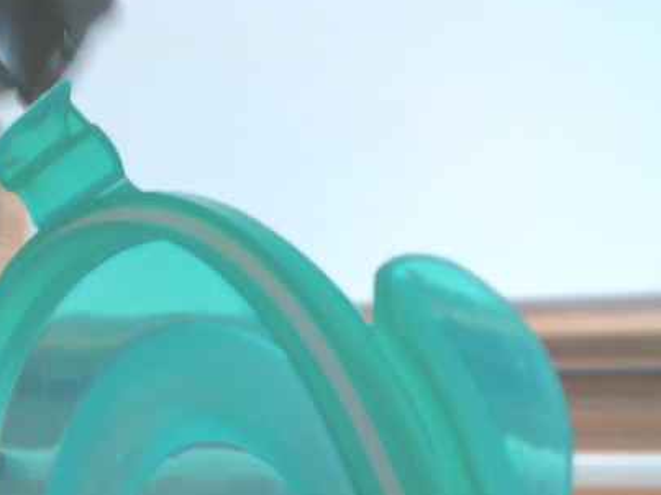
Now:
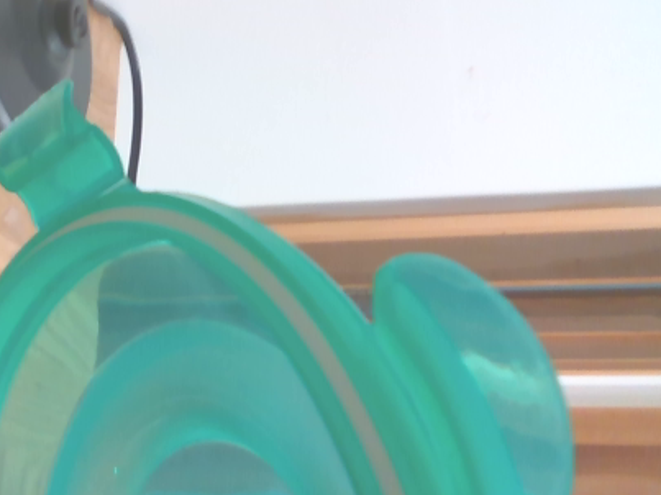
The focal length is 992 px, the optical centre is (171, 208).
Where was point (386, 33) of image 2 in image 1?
[276, 180]
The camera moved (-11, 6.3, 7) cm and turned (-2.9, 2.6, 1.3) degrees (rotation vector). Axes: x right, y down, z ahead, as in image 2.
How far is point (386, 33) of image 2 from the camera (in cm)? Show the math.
Match in image 1: (276, 180)
Lens distortion: small
Corrected for the turn = (276, 180) rotated by (2.9, -2.6, -1.3) degrees = (230, 128)
Parallax in x = 230 − 386 = -156 px
Pixels from centre = 230 − 171 = 59 px
Depth = (focal length × move right − pixels from centre × move ahead) / parallax = (992 × (-11) − 59 × 7) / (-156) = (-10912 − 413) / (-156) = -11325 / (-156) = 72.6 cm
